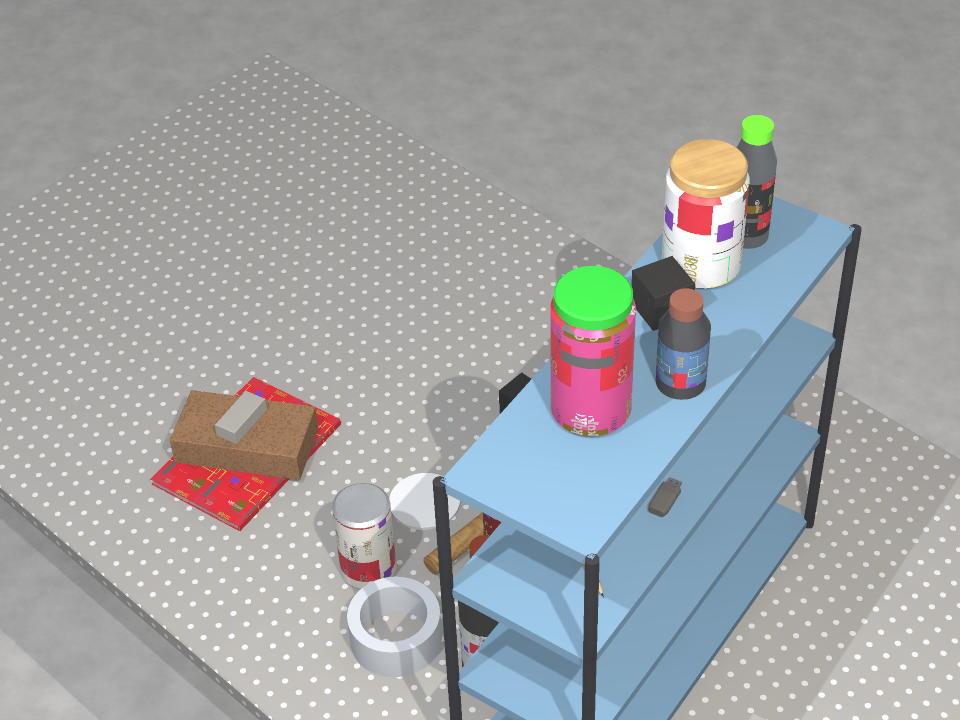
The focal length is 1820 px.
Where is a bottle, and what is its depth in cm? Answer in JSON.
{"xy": [758, 177], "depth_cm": 175.1}
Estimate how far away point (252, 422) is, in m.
2.233
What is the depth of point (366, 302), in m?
2.462
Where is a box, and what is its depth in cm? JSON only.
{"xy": [257, 449], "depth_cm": 221.1}
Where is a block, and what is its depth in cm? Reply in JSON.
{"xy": [240, 417], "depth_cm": 221.9}
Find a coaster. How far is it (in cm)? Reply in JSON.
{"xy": [418, 502], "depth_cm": 221.0}
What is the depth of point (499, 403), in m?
2.300
